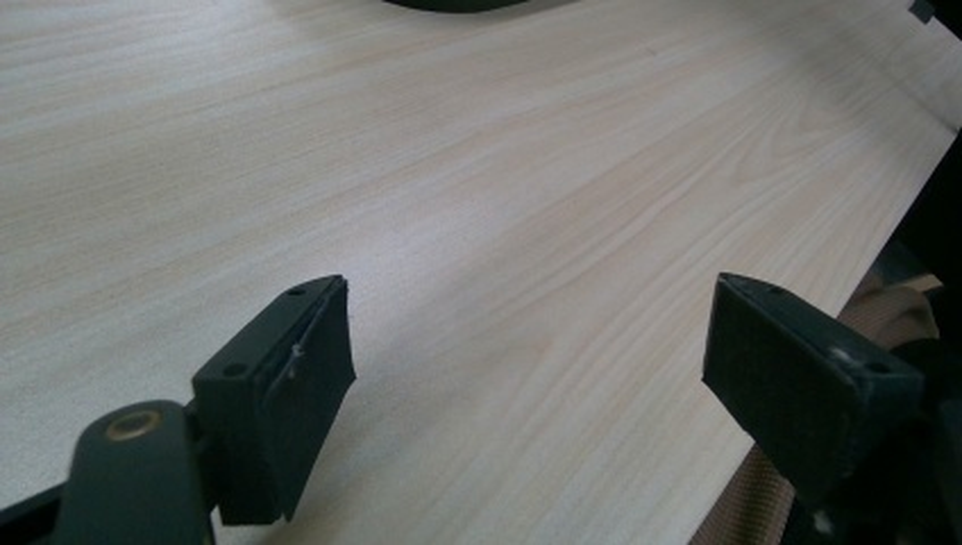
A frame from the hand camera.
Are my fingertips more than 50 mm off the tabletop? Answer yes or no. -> no
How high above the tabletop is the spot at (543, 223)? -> 0 mm
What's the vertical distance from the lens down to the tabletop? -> 134 mm
